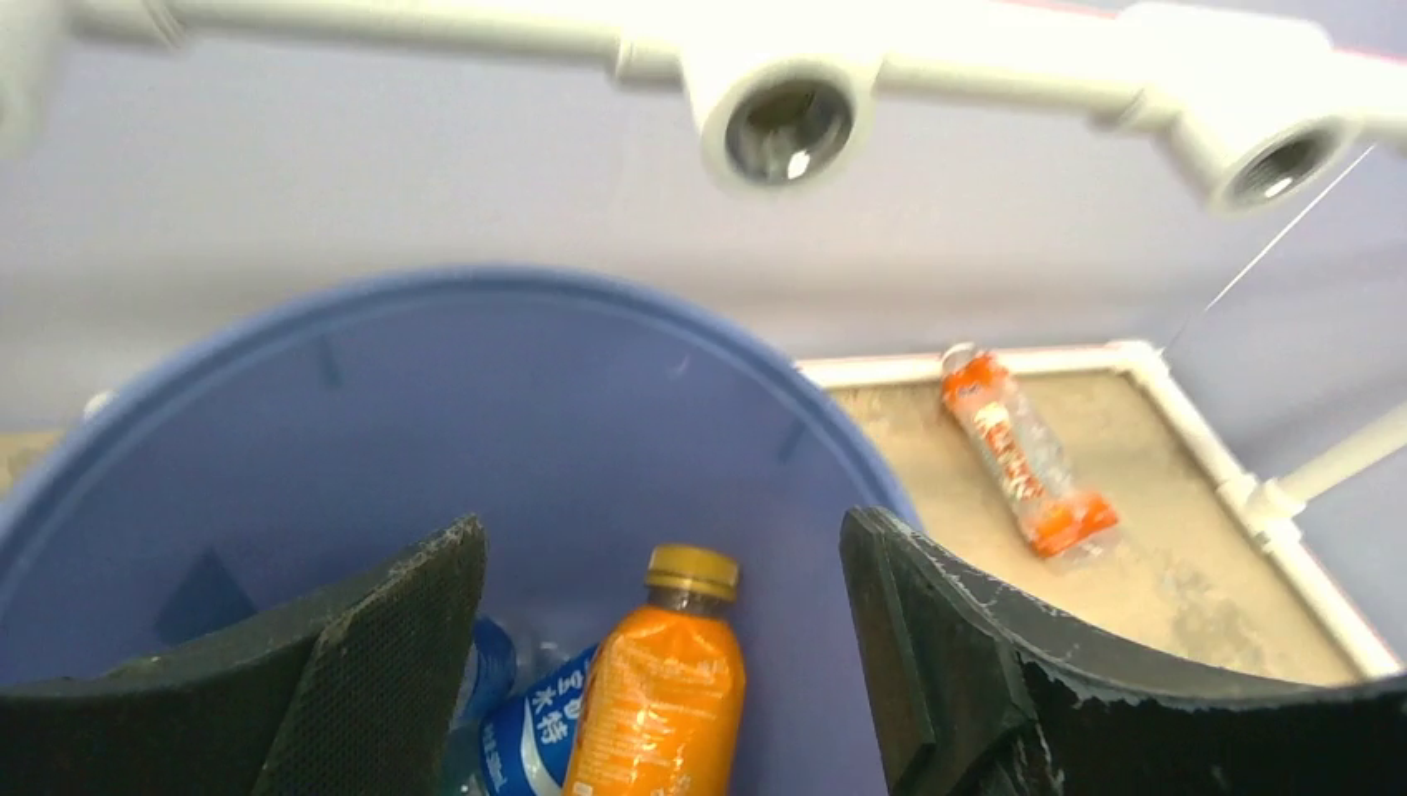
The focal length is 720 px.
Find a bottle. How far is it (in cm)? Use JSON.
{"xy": [657, 733], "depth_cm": 26.5}
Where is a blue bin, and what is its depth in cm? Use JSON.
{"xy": [540, 398], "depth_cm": 28.9}
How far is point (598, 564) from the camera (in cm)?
35.8
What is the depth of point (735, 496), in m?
0.295
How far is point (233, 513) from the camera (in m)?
0.234
